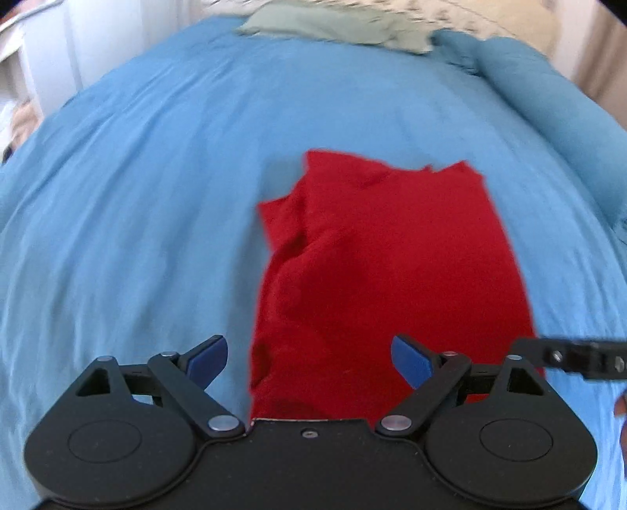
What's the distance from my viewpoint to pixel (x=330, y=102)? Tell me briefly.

It's about 42.5 centimetres away.

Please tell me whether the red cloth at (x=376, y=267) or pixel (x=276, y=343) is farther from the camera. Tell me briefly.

The red cloth at (x=376, y=267) sits farther back.

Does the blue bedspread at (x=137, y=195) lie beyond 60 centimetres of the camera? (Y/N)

N

